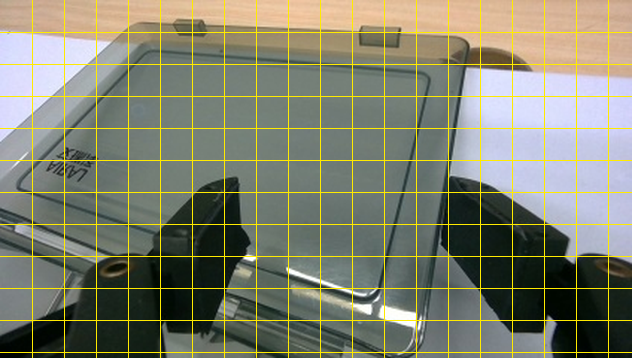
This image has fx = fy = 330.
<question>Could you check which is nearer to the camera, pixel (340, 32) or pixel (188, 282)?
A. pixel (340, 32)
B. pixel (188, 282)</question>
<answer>B. pixel (188, 282)</answer>
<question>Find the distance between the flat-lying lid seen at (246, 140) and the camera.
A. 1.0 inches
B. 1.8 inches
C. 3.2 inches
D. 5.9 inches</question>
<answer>D. 5.9 inches</answer>
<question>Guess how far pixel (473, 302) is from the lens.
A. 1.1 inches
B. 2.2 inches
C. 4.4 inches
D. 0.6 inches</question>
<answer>C. 4.4 inches</answer>
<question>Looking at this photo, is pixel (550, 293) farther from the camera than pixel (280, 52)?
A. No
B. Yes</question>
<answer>A. No</answer>
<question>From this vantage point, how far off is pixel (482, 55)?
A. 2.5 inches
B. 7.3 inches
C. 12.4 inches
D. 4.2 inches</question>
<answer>B. 7.3 inches</answer>
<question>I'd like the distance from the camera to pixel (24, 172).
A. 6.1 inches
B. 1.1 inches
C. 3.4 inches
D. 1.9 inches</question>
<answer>A. 6.1 inches</answer>
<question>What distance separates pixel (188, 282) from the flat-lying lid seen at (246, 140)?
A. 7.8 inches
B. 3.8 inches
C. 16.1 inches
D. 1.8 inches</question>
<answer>B. 3.8 inches</answer>
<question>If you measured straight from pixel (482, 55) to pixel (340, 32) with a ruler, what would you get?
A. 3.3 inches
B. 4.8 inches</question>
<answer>A. 3.3 inches</answer>
